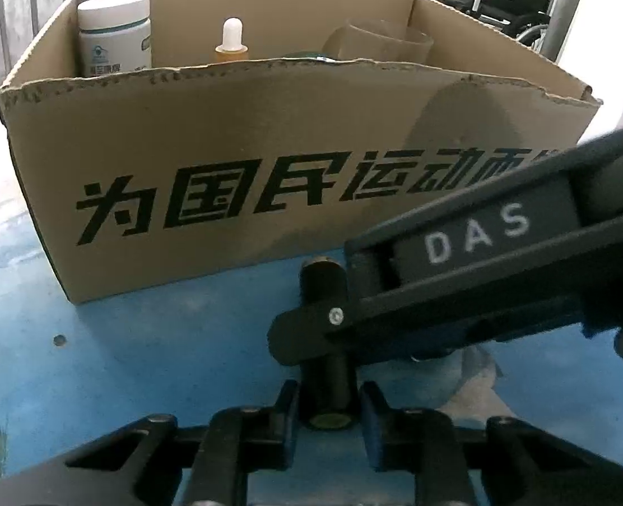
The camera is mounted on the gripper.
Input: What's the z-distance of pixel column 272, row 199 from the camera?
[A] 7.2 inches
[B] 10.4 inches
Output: [A]
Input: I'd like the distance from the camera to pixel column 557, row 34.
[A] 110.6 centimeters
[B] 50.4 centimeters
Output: [A]
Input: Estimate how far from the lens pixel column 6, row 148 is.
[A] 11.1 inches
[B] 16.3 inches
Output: [A]
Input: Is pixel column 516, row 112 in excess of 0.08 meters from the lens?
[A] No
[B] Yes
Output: [B]
